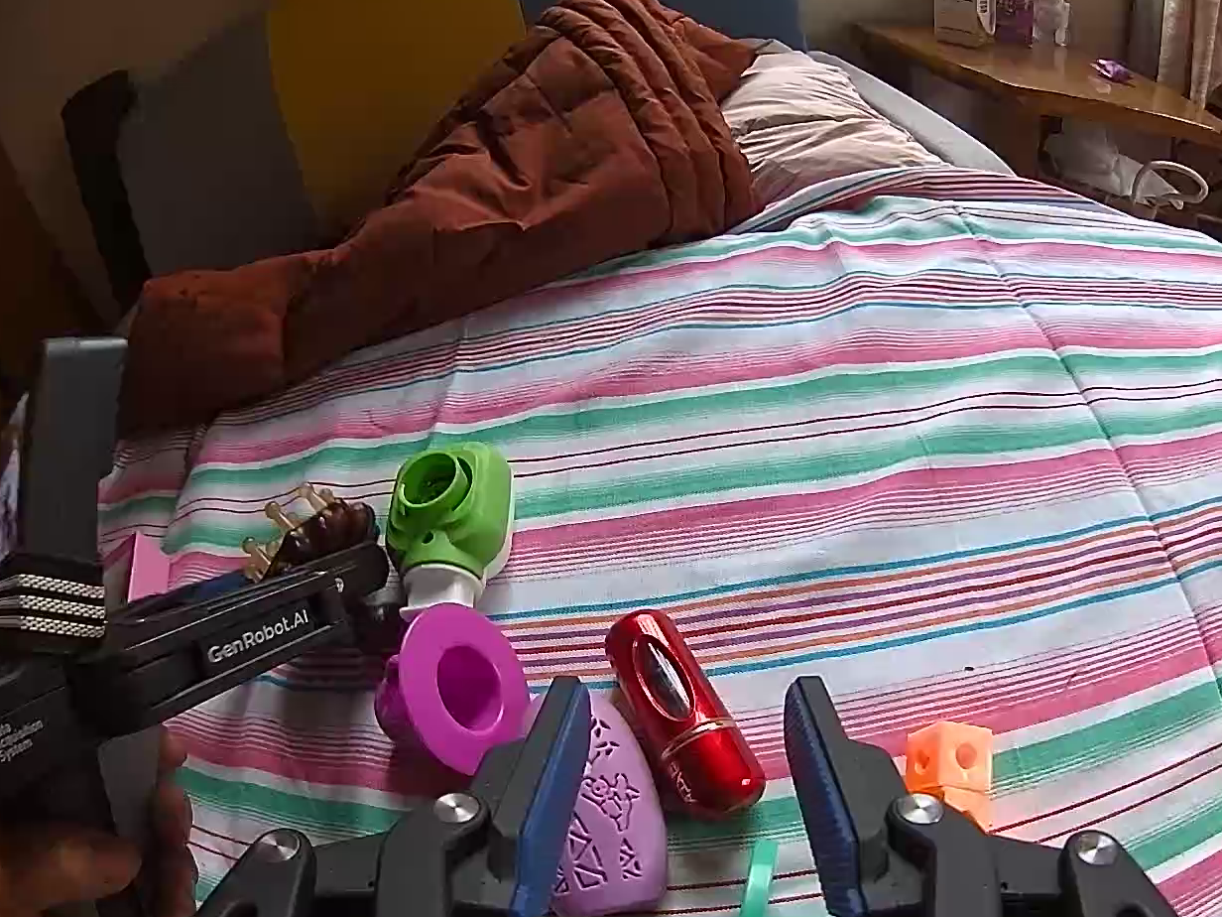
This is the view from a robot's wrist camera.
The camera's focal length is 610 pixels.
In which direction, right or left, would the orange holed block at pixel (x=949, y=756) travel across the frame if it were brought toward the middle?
left
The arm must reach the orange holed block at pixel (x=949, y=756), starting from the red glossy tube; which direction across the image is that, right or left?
right
